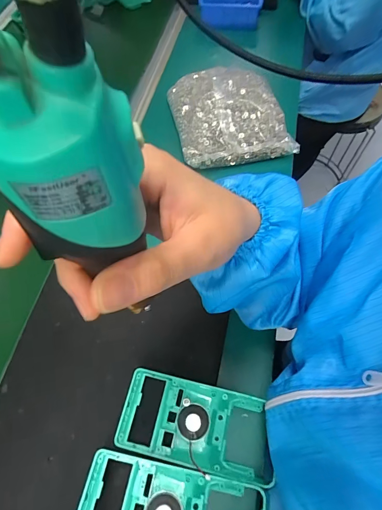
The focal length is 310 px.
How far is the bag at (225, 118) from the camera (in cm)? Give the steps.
Edge pixels: (177, 130), (279, 104)
True size ≈ 19.6 cm
Size in the image = √((279 - 177)² + (130 - 104)²) = 105 px
Depth = focal length · true size / size in the image = 310 · 19.6 / 105 = 57.9 cm
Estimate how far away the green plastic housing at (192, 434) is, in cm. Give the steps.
Edge pixels: (117, 424), (269, 463)
True size ≈ 17.6 cm
Size in the image = √((269 - 117)² + (463 - 424)²) = 157 px
Depth = focal length · true size / size in the image = 310 · 17.6 / 157 = 34.8 cm
